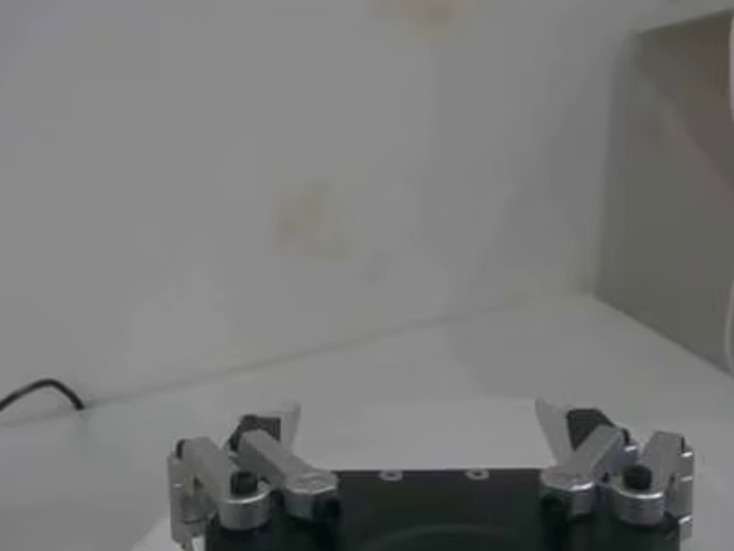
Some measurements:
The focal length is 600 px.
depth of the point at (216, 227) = 0.551 m
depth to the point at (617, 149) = 0.576 m
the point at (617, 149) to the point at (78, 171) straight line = 0.496 m
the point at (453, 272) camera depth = 0.589 m
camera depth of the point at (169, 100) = 0.520 m
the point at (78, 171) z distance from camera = 0.526 m
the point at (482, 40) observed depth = 0.536 m
